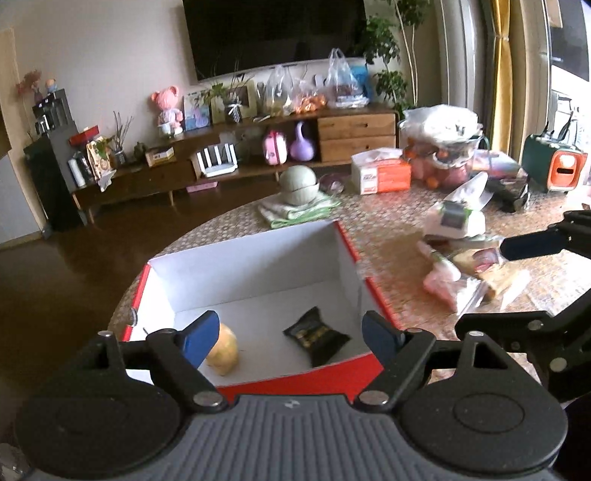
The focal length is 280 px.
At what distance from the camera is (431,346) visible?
0.271ft

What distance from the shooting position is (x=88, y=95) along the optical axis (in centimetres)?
169.2

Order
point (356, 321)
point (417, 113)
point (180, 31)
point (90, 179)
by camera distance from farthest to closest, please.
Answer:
point (90, 179), point (180, 31), point (417, 113), point (356, 321)

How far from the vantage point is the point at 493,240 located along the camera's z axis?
39.2 cm

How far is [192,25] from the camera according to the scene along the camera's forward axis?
4.727 ft

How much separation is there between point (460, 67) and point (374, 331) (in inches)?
77.38

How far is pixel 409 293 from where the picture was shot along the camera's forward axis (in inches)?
15.87

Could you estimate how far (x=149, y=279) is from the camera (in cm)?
35.7

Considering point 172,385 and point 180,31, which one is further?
point 180,31

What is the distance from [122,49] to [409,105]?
2.18 m

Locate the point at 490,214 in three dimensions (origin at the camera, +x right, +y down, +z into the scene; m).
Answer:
(0.454, -0.064, 0.545)

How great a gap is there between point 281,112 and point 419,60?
3.409 ft

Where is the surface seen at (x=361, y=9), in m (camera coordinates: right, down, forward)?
(0.448, -1.552, 1.395)

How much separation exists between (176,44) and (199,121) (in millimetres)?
647

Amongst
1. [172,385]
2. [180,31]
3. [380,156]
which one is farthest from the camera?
[180,31]

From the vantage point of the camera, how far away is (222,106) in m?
1.82

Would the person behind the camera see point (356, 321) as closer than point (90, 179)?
Yes

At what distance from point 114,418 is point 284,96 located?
182.9cm

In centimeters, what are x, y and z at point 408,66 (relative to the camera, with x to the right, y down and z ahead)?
(76.2, -117.9, 154.4)

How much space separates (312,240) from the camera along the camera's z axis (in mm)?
400

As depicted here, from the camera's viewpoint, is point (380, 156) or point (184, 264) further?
point (380, 156)

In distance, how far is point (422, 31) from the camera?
1386mm

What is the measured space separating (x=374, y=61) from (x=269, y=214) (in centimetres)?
163.2
